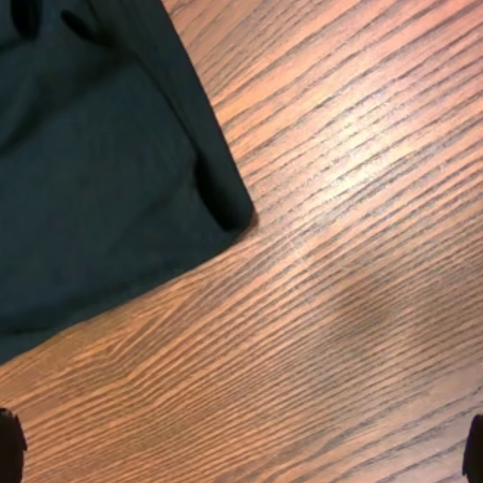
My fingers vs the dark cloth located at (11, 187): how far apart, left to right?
Left 139 mm
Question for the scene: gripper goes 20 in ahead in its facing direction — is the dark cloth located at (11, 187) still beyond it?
No
